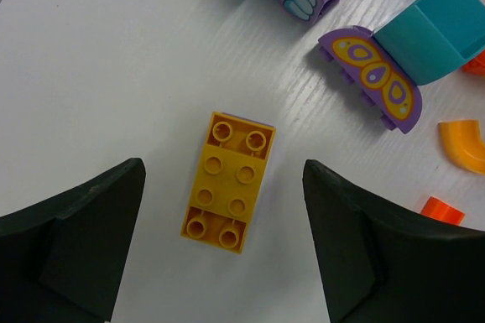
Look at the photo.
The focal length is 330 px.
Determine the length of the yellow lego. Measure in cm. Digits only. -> 6.3
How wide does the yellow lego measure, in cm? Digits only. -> 3.1
